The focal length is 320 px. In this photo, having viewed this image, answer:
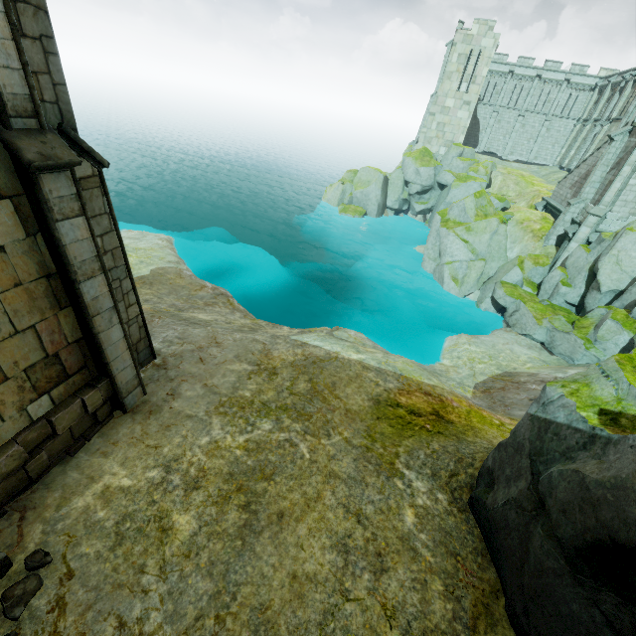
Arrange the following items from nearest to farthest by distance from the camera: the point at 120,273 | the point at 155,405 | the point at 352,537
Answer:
the point at 352,537 → the point at 120,273 → the point at 155,405

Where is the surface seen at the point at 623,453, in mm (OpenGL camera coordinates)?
(3842, -1705, -3998)

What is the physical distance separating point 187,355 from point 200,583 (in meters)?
6.35

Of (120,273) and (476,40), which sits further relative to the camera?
(476,40)

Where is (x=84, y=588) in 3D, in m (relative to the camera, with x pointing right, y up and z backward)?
(-3.91, -4.55, -5.34)

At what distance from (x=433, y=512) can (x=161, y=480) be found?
6133 mm

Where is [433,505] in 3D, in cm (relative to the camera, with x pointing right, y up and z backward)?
(269, -435, -739)

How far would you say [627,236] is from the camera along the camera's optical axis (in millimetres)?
17703

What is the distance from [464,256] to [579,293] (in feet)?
27.6

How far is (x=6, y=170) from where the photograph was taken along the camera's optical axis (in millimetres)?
5047

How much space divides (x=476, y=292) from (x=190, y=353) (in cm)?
2404

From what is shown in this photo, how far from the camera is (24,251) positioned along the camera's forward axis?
553cm

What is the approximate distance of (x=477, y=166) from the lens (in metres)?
38.9

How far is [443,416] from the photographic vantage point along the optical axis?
9.61 m

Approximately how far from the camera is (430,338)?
2239 centimetres

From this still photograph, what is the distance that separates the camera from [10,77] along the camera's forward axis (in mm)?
4723

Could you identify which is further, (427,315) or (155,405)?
(427,315)

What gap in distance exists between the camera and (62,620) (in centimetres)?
501

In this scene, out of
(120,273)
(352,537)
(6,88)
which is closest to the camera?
(6,88)

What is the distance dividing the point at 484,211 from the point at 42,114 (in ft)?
96.0

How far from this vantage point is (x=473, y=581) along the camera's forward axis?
6.27 metres

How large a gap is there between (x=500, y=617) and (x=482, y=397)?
1026cm
